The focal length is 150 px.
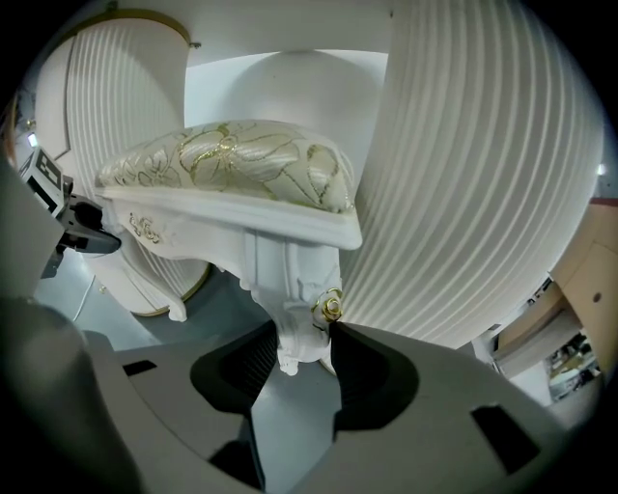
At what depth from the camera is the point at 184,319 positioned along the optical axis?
323 mm

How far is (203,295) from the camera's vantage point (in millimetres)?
384

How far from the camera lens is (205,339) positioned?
0.996 feet

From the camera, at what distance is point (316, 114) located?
1.207 ft

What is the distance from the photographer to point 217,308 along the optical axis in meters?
0.367

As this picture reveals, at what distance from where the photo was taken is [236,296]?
393 mm

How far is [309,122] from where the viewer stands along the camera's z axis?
0.386m

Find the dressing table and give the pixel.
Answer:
(472, 174)

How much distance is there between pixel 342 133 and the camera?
1.330 ft
